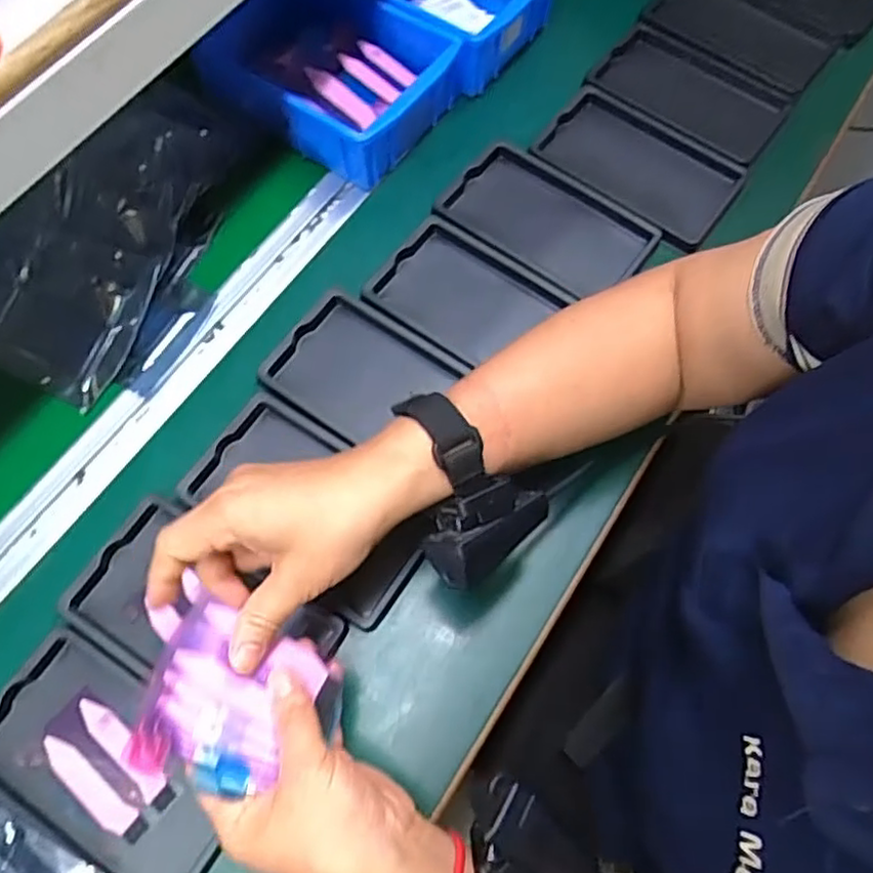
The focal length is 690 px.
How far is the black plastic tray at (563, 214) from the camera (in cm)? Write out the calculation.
Opposite edges: (463, 176), (632, 273)
True size ≈ 15.4 cm
Size in the image = √((632 − 463)² + (273 − 176)²) = 195 px
Distance from the camera = focal length × true size ÷ size in the image = 690 × 15.4 ÷ 195 = 54.5 cm
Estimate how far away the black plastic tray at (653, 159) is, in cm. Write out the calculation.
Opposite edges: (561, 114), (722, 215)
True size ≈ 15.8 cm
Size in the image = √((722 − 561)² + (215 − 114)²) = 190 px
Distance from the camera = focal length × true size ÷ size in the image = 690 × 15.8 ÷ 190 = 57.4 cm
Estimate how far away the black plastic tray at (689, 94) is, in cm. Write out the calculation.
Opposite edges: (612, 52), (770, 138)
True size ≈ 15.7 cm
Size in the image = √((770 − 612)² + (138 − 52)²) = 180 px
Distance from the camera = focal length × true size ÷ size in the image = 690 × 15.7 ÷ 180 = 60.2 cm
